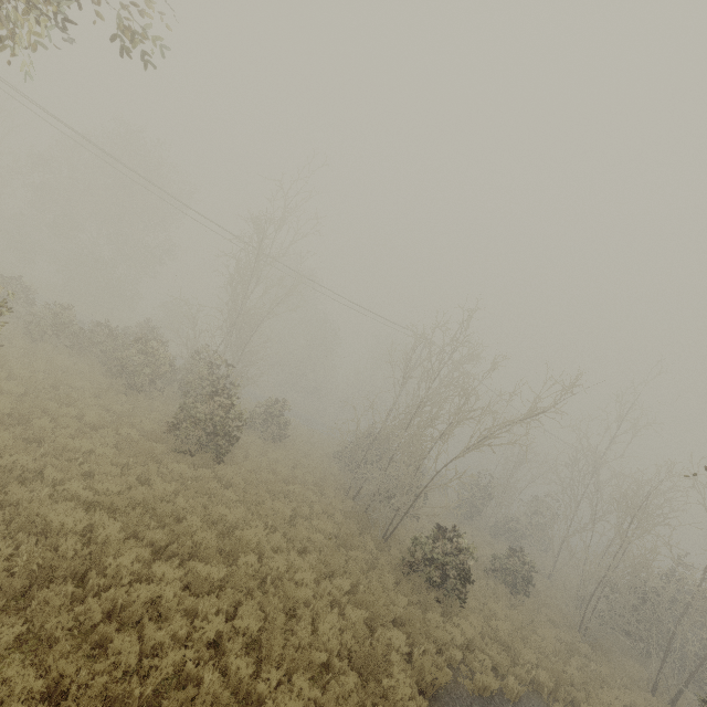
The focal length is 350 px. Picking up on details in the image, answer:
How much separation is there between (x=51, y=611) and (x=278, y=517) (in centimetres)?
722

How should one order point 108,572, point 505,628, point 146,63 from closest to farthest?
1. point 146,63
2. point 108,572
3. point 505,628

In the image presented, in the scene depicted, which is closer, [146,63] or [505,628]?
[146,63]

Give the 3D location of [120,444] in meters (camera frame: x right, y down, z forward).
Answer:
(-8.05, 3.15, 12.23)

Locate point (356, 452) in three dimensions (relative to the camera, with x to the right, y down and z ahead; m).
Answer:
(0.15, 5.37, 19.20)

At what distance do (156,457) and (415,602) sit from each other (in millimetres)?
10052

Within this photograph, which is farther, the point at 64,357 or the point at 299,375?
the point at 299,375

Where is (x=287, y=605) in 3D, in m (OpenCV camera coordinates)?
(-1.55, 5.94, 8.32)

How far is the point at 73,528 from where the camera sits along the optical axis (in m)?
7.02

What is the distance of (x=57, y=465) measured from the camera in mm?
9203

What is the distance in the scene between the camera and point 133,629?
5.87 meters

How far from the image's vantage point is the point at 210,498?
11211mm

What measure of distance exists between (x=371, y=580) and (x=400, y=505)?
10.3 ft

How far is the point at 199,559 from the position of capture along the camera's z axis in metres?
8.73

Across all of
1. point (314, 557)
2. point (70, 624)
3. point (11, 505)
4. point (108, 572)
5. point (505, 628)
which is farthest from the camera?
point (505, 628)

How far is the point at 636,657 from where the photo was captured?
1700 centimetres

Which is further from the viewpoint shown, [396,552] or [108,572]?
[396,552]

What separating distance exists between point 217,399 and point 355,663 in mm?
9670

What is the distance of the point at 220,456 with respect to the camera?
14008mm

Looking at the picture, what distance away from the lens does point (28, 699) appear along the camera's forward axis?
441 cm

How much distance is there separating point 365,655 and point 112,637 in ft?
16.6

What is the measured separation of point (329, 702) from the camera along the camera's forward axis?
6168 millimetres
